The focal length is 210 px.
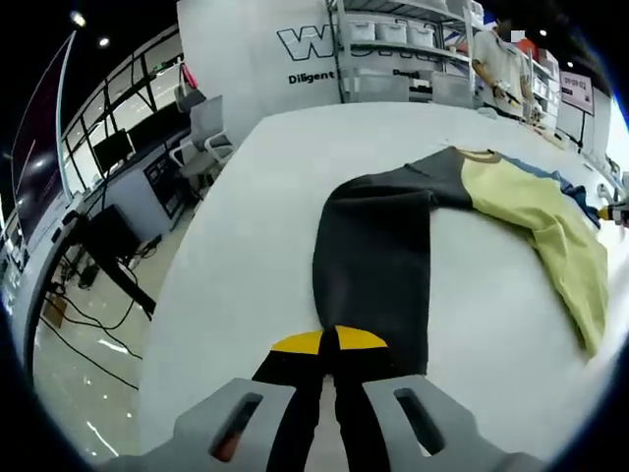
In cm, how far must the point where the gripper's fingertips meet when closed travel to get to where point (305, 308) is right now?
2.6

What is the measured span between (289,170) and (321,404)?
312 millimetres

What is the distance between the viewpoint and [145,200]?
4.325 feet

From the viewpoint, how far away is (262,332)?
137 millimetres

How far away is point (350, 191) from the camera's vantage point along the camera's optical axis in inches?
8.66

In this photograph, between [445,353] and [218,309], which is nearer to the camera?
[445,353]

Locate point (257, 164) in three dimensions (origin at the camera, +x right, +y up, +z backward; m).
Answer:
(-0.116, 0.134, -0.367)

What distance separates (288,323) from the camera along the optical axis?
0.141 m

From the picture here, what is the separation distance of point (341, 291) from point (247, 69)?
258.5 cm

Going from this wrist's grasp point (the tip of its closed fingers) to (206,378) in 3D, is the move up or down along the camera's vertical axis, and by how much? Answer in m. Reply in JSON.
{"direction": "down", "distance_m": 0.055}

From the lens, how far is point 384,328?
0.116 meters

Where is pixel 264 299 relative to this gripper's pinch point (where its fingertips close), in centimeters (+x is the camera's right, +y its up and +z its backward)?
(-4.1, -0.1, -3.4)

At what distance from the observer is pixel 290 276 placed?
17.2 centimetres

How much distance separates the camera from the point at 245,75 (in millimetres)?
1726

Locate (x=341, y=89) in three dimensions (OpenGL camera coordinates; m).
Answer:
(0.254, 1.682, -1.981)

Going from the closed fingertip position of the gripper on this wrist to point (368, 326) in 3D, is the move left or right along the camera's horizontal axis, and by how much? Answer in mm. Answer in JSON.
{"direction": "right", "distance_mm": 33}

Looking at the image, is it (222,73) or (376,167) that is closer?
(376,167)

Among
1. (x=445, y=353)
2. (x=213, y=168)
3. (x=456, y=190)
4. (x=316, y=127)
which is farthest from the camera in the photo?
(x=213, y=168)

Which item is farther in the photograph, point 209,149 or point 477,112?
point 209,149

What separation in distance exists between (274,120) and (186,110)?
67.97 inches

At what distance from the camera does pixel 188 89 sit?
1.460m

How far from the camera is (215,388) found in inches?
4.12

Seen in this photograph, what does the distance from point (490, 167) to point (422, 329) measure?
33.2cm

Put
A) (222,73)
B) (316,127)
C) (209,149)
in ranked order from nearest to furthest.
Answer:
1. (316,127)
2. (209,149)
3. (222,73)

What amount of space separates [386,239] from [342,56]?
2592mm

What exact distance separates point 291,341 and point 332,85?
8.672 ft

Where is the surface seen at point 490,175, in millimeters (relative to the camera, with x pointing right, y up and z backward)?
(279, 98, -244)
